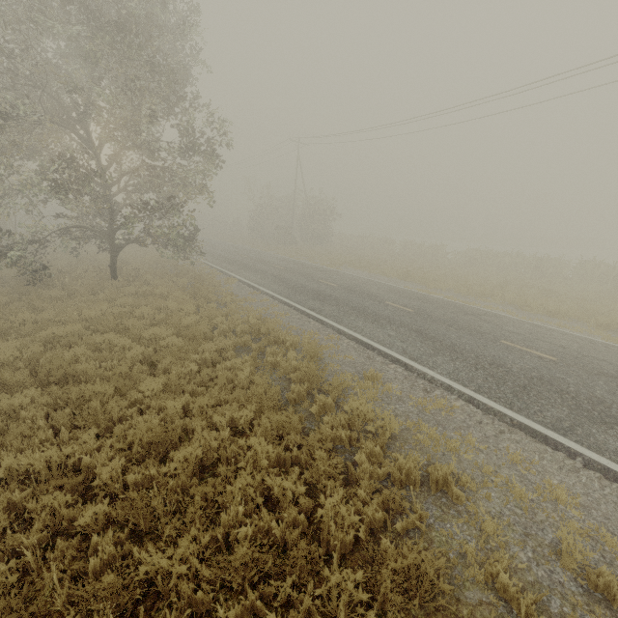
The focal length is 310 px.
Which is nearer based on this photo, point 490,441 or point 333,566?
point 333,566

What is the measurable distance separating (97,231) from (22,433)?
12.6m

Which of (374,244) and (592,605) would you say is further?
(374,244)

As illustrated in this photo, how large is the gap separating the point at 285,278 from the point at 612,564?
52.3 feet

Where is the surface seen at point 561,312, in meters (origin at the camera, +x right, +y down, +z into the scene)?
(11.07, 0.15, 13.55)

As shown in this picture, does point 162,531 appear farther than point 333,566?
Yes

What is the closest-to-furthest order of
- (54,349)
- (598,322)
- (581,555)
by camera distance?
(581,555) < (54,349) < (598,322)

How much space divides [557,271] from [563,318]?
11809mm

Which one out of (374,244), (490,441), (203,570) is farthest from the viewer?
(374,244)

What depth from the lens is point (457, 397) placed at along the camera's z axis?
7.12 metres

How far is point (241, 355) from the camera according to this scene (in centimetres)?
901

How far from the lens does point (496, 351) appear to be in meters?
9.14

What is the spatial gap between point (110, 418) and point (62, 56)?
52.0ft

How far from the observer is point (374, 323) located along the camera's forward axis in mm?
11180

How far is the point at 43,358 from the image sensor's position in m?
7.74

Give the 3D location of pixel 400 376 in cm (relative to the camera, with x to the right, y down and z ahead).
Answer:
(238, 175, 805)

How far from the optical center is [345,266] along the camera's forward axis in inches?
968

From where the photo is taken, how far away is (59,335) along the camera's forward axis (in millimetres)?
9586

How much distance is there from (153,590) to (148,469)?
5.81ft

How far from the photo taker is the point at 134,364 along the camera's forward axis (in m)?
8.21

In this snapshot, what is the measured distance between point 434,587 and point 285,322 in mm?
8871

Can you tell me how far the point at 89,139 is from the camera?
13891 mm

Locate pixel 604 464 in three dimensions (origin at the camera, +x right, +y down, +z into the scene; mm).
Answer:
(4931, 2598, 5148)
